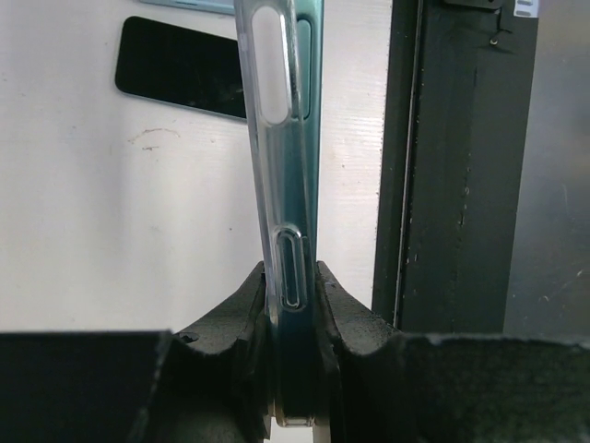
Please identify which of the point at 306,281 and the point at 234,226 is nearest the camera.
The point at 306,281.
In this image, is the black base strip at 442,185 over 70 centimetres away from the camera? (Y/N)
N.
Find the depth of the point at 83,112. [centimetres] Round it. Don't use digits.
Thirty-three centimetres.
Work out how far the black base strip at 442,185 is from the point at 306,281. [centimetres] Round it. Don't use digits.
Thirty-four centimetres.
